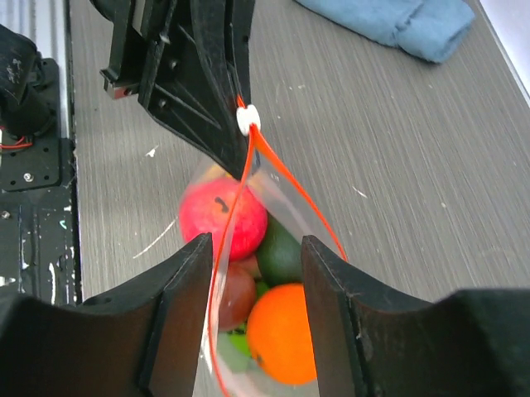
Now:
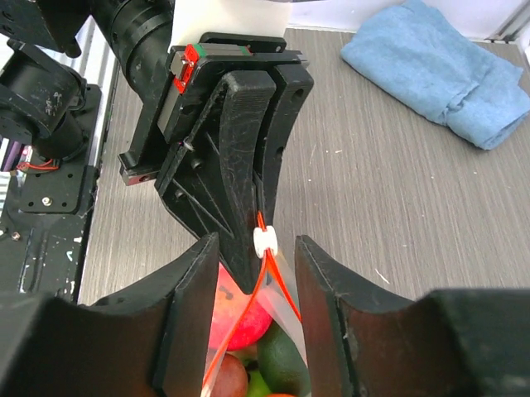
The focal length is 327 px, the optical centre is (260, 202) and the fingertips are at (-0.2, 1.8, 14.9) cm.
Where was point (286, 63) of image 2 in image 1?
out of view
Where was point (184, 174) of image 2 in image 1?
[164, 81]
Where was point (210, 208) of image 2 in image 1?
[194, 106]
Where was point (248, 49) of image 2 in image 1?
out of view
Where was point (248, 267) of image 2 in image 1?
[237, 151]
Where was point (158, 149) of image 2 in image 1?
[134, 67]
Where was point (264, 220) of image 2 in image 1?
[244, 102]
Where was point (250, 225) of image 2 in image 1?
[232, 108]
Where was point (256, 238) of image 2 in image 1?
[239, 116]
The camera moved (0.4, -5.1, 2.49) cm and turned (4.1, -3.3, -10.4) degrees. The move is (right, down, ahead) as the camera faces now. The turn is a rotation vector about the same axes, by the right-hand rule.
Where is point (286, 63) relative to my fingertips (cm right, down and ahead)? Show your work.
Same point in image 1: out of view, so can't triangulate
Estimated depth ≈ 15.1 cm
Right of the camera = (x − centre x) × depth / focal length = (286 − 260) × 15.1 / 327 = 1.2 cm
Down from the camera = (y − centre y) × depth / focal length = (63 − 202) × 15.1 / 327 = -6.4 cm
Offset = (right, down, depth) − fingertips = (1.2, -6.4, 15.1) − (-0.2, 1.8, 14.9) = (1.4, -8.2, 0.2) cm
Is that point where the fingertips would close? no
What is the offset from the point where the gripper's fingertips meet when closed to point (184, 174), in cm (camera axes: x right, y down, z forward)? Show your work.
Same point in image 1: (164, 81)
Lens distortion: small
With the camera's turn undone = (164, 81) rotated by (-4.1, 3.3, 10.4) degrees = (206, 95)
Disparity in y = 95 − 174 = -79 px
Pixels from centre = 95 − 202 = -107 px
Depth = (focal length × move down − pixels from centre × move ahead) / disparity = (327 × (-5.1) − (-107) × 2.49) / (-79) = (-1667.7 − (-266.43)) / (-79) = -1401.27 / (-79) = 17.7 cm
Right of the camera = (x − centre x) × depth / focal length = (184 − 260) × 17.7 / 327 = -4.1 cm
Down from the camera = (y − centre y) × depth / focal length = (174 − 202) × 17.7 / 327 = -1.5 cm
Offset = (right, down, depth) − fingertips = (-4.1, -1.5, 17.7) − (-0.2, 1.8, 14.9) = (-3.9, -3.3, 2.8) cm
Is that point where the fingertips would close? no
